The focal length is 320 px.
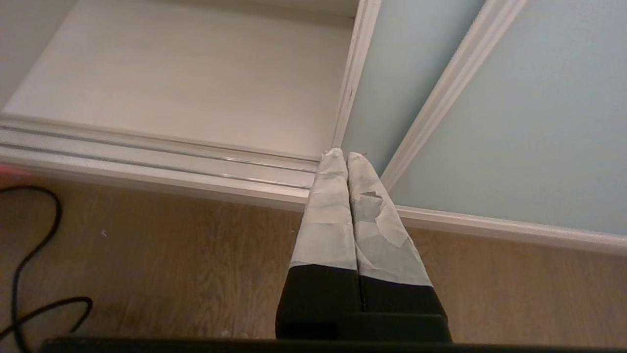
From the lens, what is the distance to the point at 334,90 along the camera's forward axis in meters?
0.758

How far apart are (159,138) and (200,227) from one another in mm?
214

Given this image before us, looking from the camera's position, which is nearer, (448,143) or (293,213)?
(448,143)

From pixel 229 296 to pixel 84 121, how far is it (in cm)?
49.6

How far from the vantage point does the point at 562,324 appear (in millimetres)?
733

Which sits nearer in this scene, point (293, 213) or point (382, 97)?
point (382, 97)

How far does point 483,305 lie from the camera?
2.407 ft

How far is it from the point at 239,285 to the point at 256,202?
182mm

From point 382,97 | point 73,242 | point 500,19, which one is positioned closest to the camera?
point 500,19

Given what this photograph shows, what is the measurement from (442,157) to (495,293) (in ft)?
1.441

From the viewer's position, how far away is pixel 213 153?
682 millimetres

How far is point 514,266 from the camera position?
31.09 inches

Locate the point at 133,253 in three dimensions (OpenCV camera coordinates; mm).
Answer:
(-379, 157, 639)

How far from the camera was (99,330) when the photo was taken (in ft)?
1.818

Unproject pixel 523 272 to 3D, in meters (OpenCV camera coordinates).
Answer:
(0.521, 0.241, 0.784)

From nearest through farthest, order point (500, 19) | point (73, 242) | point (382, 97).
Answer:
point (500, 19)
point (382, 97)
point (73, 242)

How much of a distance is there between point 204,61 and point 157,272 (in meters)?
0.499

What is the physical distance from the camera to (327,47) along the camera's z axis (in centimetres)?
81.3

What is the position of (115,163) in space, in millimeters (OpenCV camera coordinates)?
(-436, -29, 670)

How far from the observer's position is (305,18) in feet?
2.811

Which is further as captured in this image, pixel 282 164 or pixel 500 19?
pixel 282 164

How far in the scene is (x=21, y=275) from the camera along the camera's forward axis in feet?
1.970

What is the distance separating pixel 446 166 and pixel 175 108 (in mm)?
592
